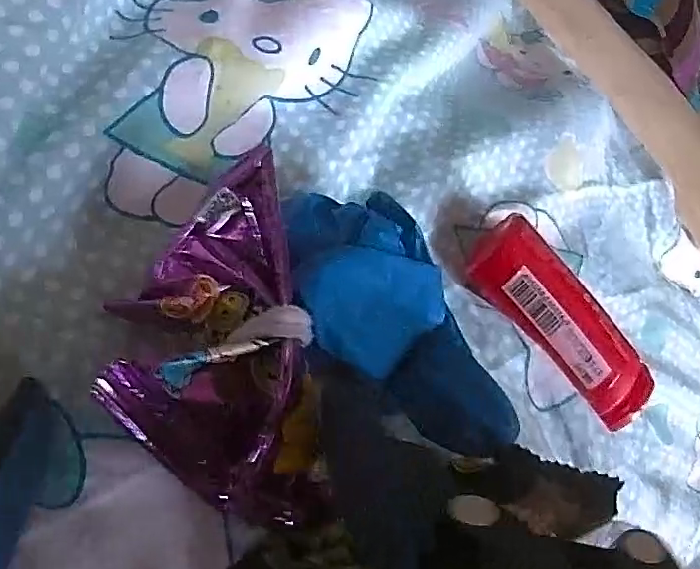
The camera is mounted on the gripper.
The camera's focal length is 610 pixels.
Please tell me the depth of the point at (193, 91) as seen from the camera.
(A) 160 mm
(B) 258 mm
A

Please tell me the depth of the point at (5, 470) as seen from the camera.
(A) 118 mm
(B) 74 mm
B

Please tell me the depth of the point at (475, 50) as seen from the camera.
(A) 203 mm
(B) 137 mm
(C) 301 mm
C

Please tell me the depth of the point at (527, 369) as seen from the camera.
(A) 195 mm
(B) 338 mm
A

